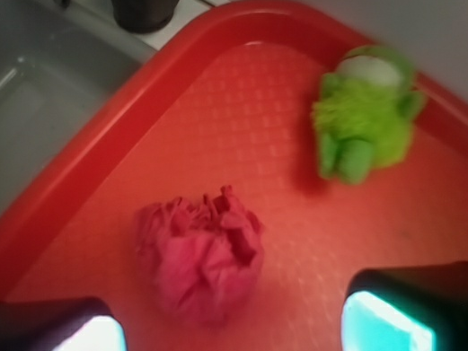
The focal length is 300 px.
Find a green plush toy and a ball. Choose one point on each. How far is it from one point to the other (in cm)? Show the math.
Green plush toy: at (365, 117), depth ≈ 11.8 cm
Ball: at (201, 259), depth ≈ 8.7 cm
Gap in the image plane ≈ 8.0 cm
Depth gap = 11.8 − 8.7 = 3.1 cm
Straight-line distance = √(gap in the image plane² + depth gap²) = √(8.0² + 3.1²) = 8.6 cm
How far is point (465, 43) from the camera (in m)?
0.127
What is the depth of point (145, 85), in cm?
12.9
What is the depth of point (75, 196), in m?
0.122
